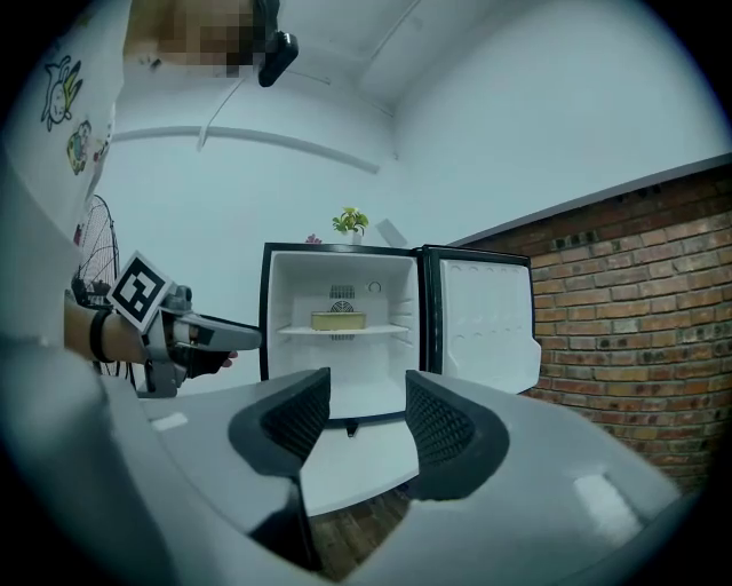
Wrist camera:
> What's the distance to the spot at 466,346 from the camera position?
roughly 382 mm
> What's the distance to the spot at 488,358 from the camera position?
roughly 381 mm
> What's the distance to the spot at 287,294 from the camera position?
roughly 503 mm
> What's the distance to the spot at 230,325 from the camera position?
roughly 175 mm
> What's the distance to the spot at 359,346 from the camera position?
roughly 602 mm
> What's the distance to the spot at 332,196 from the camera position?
roughly 1010 mm
